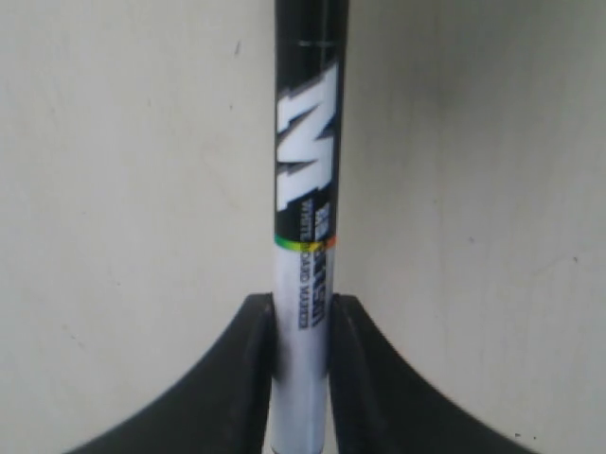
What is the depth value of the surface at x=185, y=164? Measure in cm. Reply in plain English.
Relative to the camera, the surface at x=185, y=164 sits at a depth of 15.4 cm.
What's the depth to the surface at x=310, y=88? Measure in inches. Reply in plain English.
The depth of the surface at x=310, y=88 is 3.3 in.
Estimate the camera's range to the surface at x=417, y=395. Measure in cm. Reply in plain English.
The surface at x=417, y=395 lies at roughly 7.4 cm from the camera.
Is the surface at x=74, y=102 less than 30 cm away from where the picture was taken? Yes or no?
Yes.
